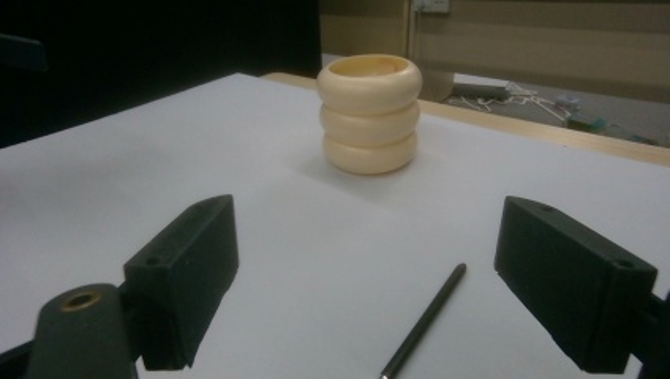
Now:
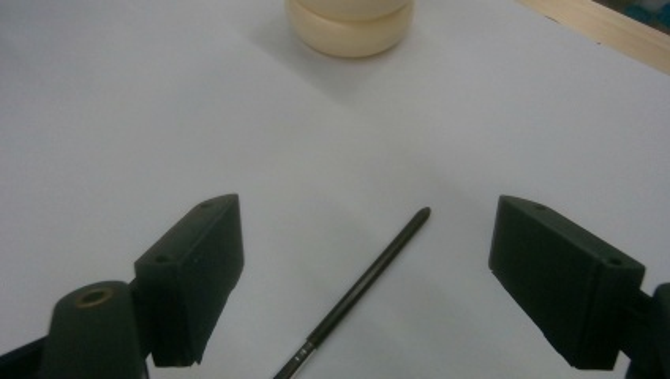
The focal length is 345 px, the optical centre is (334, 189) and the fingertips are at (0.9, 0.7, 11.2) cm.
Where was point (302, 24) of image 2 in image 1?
[335, 154]
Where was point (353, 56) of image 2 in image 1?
[377, 172]
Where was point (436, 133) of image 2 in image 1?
[456, 214]
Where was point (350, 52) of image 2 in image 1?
[374, 169]
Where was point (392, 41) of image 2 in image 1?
[406, 159]
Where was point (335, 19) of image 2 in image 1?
[360, 146]
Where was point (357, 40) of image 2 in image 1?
[378, 159]
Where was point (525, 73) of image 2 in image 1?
[515, 170]
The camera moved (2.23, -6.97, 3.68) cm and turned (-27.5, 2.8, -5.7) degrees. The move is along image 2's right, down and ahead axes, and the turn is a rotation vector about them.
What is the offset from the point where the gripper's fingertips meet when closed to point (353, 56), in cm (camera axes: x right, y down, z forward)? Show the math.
In image 1: (377, 172)
Lens distortion: small
Without the rotation = (377, 172) rotated by (27.5, -2.8, 5.7) degrees = (376, -7)
Shift in y = -7 - 56 = -63 px
Pixels from centre = -7 - 189 = -196 px
Depth = (focal length * move down - pixels from centre * move ahead) / shift = (345 * (-6.97) - (-196) * 3.68) / (-63) = (-2404.65 - (-721.28)) / (-63) = -1683.37 / (-63) = 26.7 cm
Right of the camera = (x - centre x) * depth / focal length = (353 - 334) * 26.7 / 345 = 1.5 cm
Down from the camera = (y - centre y) * depth / focal length = (56 - 189) * 26.7 / 345 = -10.3 cm
From the fingertips = (right, down, depth) - fingertips = (1.5, -10.3, 26.7) - (0.9, 0.7, 11.2) = (0.6, -11.0, 15.5) cm
Between the fingers? no
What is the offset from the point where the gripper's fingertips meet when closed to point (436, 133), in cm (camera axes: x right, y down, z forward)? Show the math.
In image 1: (456, 214)
Lens distortion: small
Without the rotation = (456, 214) rotated by (27.5, -2.8, 5.7) degrees = (451, 54)
Shift in y = 54 - 133 = -79 px
Pixels from centre = 54 - 189 = -135 px
Depth = (focal length * move down - pixels from centre * move ahead) / shift = (345 * (-6.97) - (-135) * 3.68) / (-79) = (-2404.65 - (-496.8)) / (-79) = -1907.85 / (-79) = 24.1 cm
Right of the camera = (x - centre x) * depth / focal length = (436 - 334) * 24.1 / 345 = 7.1 cm
Down from the camera = (y - centre y) * depth / focal length = (133 - 189) * 24.1 / 345 = -3.9 cm
From the fingertips = (right, down, depth) - fingertips = (7.1, -3.9, 24.1) - (0.9, 0.7, 11.2) = (6.2, -4.6, 12.9) cm
Between the fingers? no
